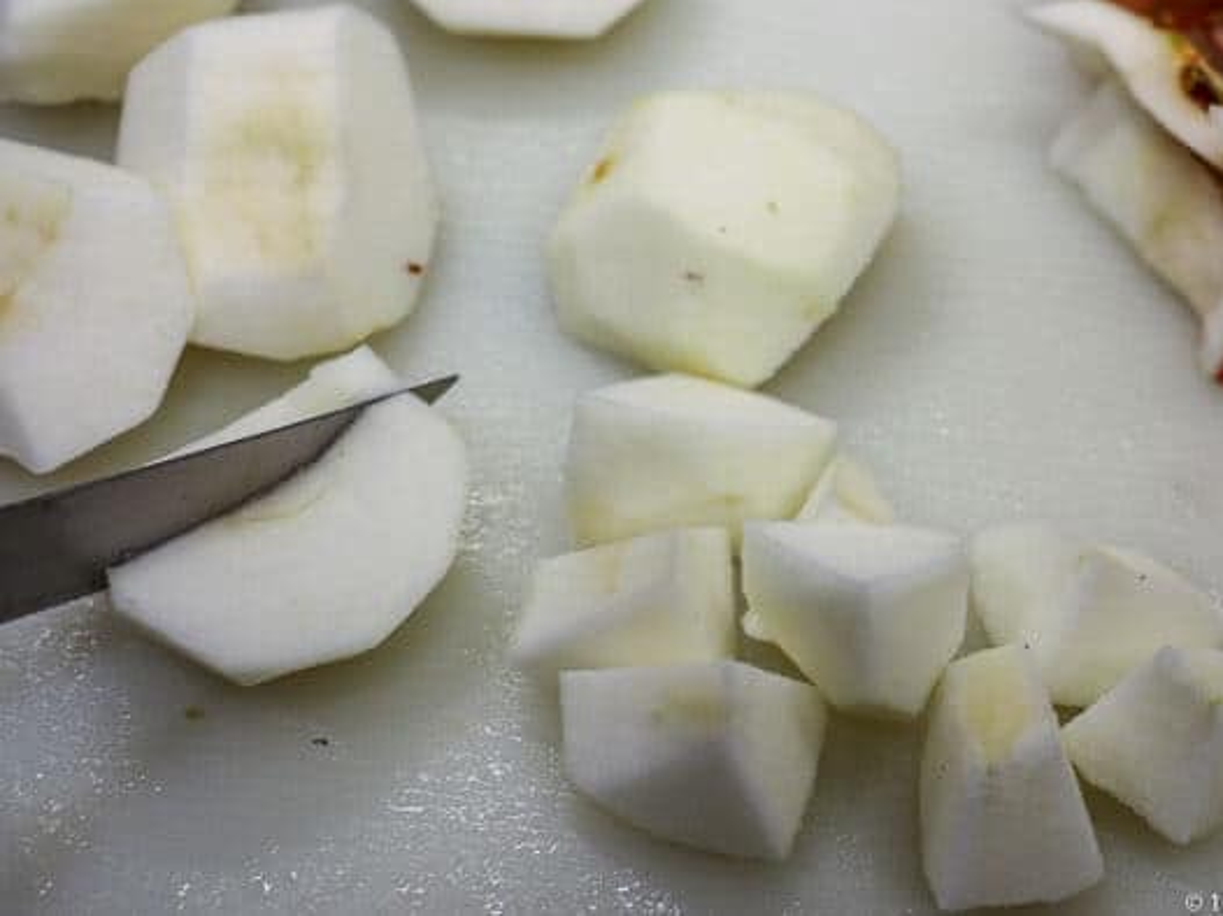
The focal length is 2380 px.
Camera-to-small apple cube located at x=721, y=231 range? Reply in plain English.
The range from the camera to the small apple cube located at x=721, y=231 is 0.389 meters.
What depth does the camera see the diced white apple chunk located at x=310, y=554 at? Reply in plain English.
The diced white apple chunk located at x=310, y=554 is at a depth of 0.363 meters.
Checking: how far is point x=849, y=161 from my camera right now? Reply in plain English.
Looking through the camera, point x=849, y=161 is about 0.406 meters away.
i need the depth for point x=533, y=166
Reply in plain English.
The z-distance from the camera to point x=533, y=166 is 0.438 meters.
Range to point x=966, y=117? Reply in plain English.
Point x=966, y=117 sits 0.450 meters from the camera.
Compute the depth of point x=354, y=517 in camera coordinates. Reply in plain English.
In this image, the depth of point x=354, y=517 is roughly 0.367 meters.
